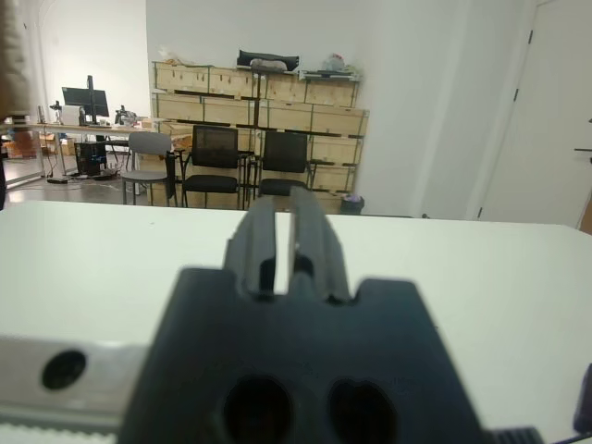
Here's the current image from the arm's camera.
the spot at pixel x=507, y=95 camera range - 7 feet.
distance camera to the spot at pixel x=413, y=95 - 8 feet.
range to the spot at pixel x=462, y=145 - 8 feet.
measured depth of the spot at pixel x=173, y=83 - 9 feet.
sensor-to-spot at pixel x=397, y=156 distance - 9 feet.
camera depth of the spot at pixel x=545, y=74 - 6 feet.
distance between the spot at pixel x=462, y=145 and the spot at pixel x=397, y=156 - 2 feet.
